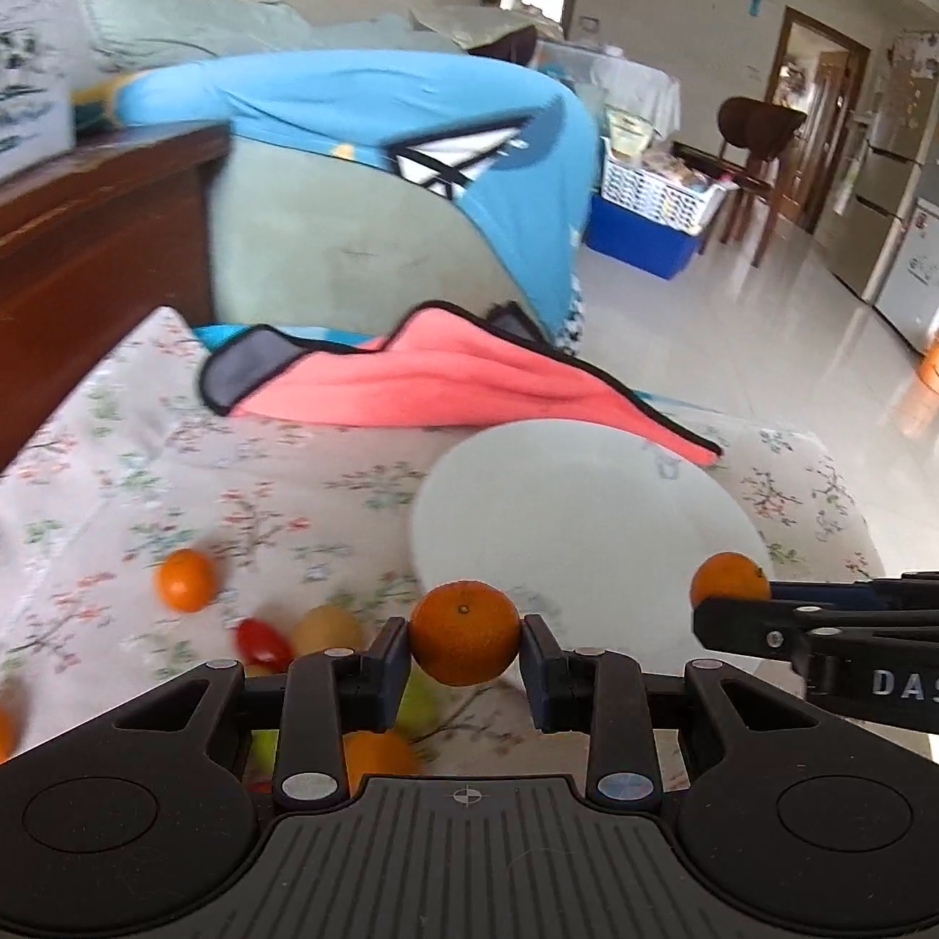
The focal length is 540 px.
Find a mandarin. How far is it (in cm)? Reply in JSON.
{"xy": [465, 631], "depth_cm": 13.6}
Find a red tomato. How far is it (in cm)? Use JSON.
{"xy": [261, 640], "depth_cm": 20.5}
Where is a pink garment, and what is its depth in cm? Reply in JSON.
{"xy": [439, 383], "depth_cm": 34.4}
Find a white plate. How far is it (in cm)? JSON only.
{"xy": [583, 521], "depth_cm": 29.8}
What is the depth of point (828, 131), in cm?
283.2
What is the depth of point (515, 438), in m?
0.328
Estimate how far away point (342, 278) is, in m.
0.411
